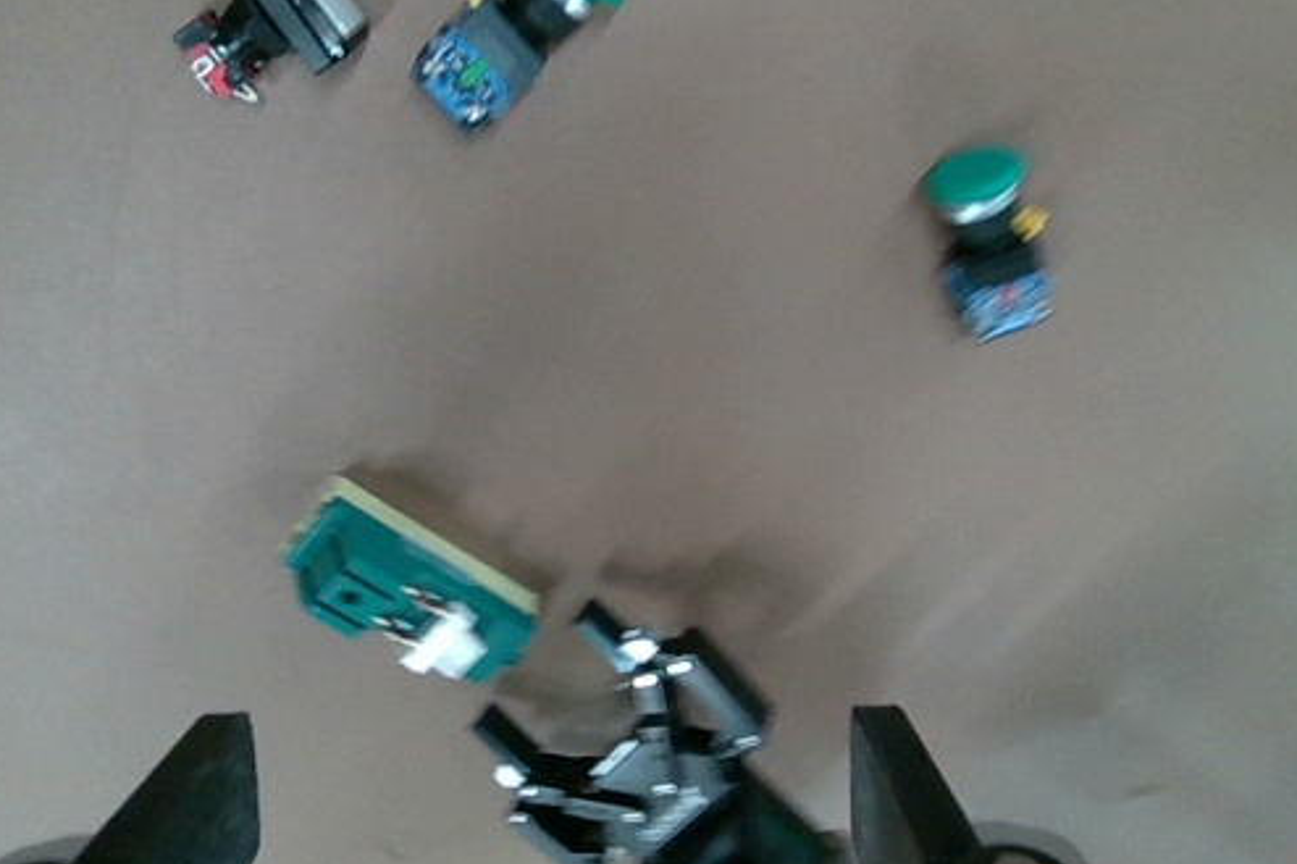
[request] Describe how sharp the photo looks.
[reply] Slightly blurry
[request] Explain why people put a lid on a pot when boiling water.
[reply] A lid traps heat and steam, so the water boils faster.
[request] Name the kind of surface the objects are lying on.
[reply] A plain brownish-grey flat surface
[request] The switch at column 413, row 581: how wide? Reply in plain English.
[reply] Something like 0.053 metres.
[request] Length of the switch at column 413, row 581 (longest side)? Reply in plain English.
[reply] Somewhere around 0.124 metres.
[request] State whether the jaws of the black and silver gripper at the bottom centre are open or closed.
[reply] The jaws are open.
